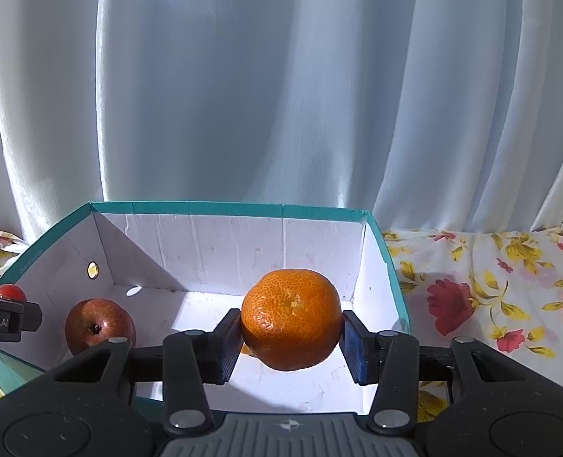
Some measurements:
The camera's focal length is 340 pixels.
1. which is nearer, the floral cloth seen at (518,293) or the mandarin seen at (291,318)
The mandarin
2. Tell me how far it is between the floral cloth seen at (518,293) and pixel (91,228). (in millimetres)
Approx. 497 millimetres
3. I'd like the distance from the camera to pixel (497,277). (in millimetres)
Approx. 377 millimetres
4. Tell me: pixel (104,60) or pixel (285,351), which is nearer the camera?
Pixel (285,351)
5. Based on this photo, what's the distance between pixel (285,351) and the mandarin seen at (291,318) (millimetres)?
Approx. 12 millimetres
